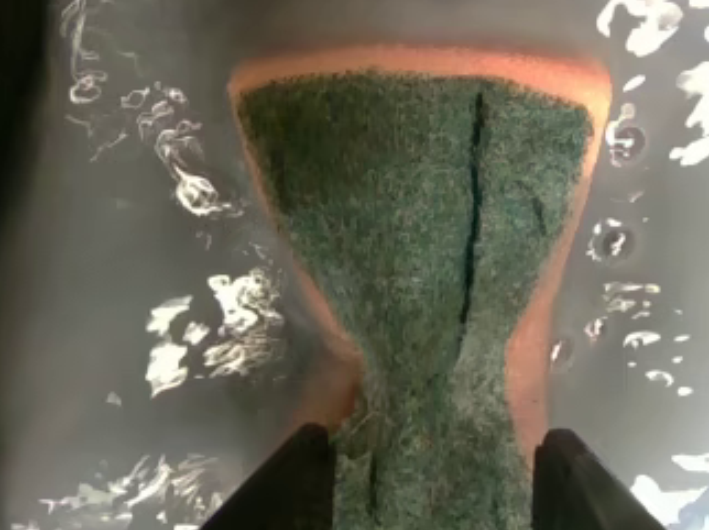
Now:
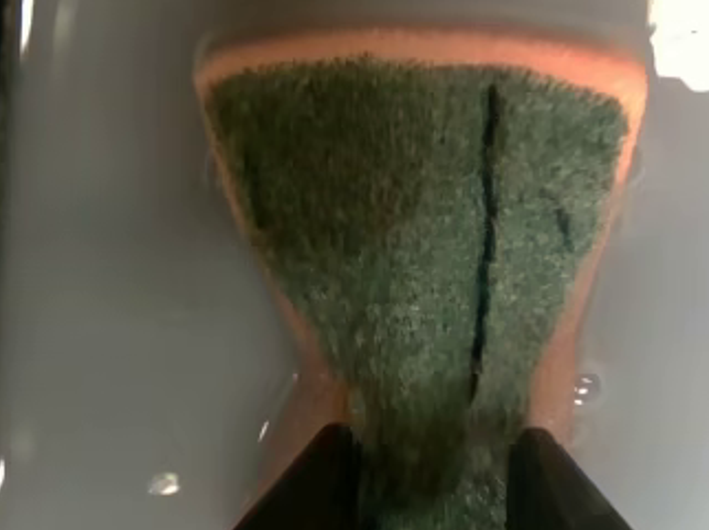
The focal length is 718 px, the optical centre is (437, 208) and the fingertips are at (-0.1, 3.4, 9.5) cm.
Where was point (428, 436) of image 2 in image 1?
[426, 387]
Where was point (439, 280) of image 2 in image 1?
[435, 256]
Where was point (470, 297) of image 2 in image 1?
[460, 271]
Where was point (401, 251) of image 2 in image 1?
[404, 232]
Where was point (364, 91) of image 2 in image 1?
[372, 99]
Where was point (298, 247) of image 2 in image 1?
[317, 230]
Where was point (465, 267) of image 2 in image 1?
[457, 245]
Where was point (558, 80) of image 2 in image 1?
[534, 90]
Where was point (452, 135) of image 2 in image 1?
[445, 135]
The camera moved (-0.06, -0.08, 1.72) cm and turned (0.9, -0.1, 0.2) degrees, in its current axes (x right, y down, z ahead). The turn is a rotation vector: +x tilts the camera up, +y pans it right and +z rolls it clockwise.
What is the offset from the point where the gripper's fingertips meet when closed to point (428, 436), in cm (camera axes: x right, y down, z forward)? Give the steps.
Match in image 1: (426, 387)
Lens distortion: small
With the camera's turn undone = (426, 387) rotated by (-0.9, 0.1, -0.2) degrees = (428, 399)
Shift in y = 399 - 436 = -37 px
Pixels from centre = 399 - 208 = 191 px
Depth = (focal length * move down - pixels from centre * move ahead) / shift = (718 * (-0.08) - 191 * 1.72) / (-37) = (-57.44 - 328.52) / (-37) = -385.96 / (-37) = 10.4 cm
Right of the camera = (x - centre x) * depth / focal length = (428 - 437) * 10.4 / 718 = -0.1 cm
Down from the camera = (y - centre y) * depth / focal length = (436 - 208) * 10.4 / 718 = 3.3 cm
Offset = (right, down, depth) - fingertips = (-0.1, 3.3, 10.4) - (-0.1, 3.4, 9.5) = (0.0, -0.1, 0.9) cm
Between the fingers? maybe
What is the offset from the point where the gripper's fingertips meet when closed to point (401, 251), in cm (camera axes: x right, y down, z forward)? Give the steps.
Match in image 1: (404, 232)
Lens distortion: small
With the camera's turn undone = (404, 232) rotated by (-0.9, 0.1, -0.2) degrees = (405, 243)
Shift in y = 243 - 251 = -8 px, too small to triangulate
Depth by eye ≈ 9.0 cm
Right of the camera = (x - centre x) * depth / focal length = (401 - 437) * 9.0 / 718 = -0.5 cm
Down from the camera = (y - centre y) * depth / focal length = (251 - 208) * 9.0 / 718 = 0.5 cm
Offset = (right, down, depth) - fingertips = (-0.5, 0.5, 9.0) - (-0.1, 3.4, 9.5) = (-0.4, -2.9, -0.5) cm
Between the fingers? no
